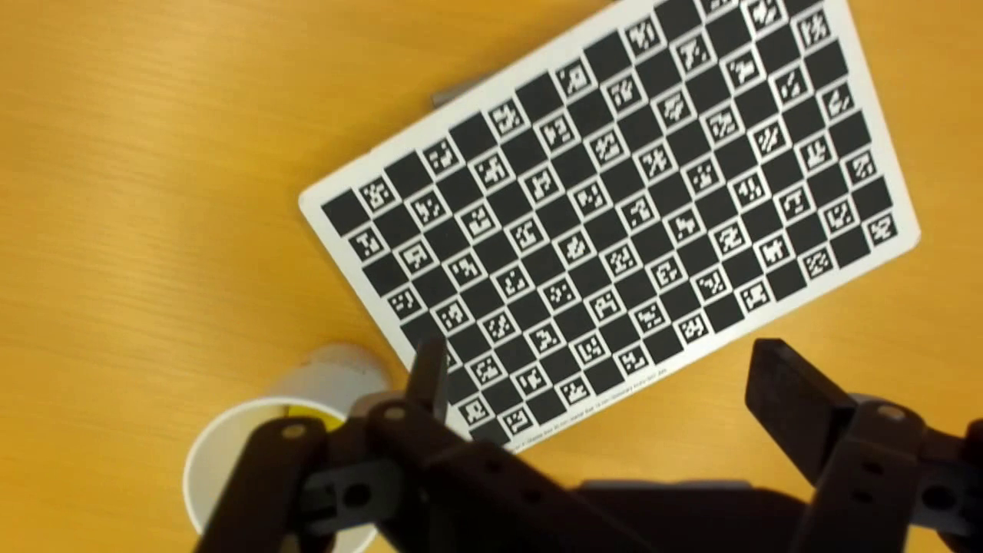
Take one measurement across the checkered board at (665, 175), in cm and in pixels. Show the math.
True size: about 30.0 cm
Opposite edges: (378, 325), (867, 71)
Apparent size = sqrt((867 - 378)^2 + (325 - 71)^2) = 551 px
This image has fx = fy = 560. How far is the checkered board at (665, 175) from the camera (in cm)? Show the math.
Depth = focal length * true size / apparent size = 560 * 30.0 / 551 = 30.5 cm
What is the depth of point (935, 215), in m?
0.330
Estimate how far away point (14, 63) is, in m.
0.308
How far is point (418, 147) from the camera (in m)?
0.300
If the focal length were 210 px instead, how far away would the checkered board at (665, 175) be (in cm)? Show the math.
Depth = focal length * true size / apparent size = 210 * 30.0 / 551 = 11.4 cm
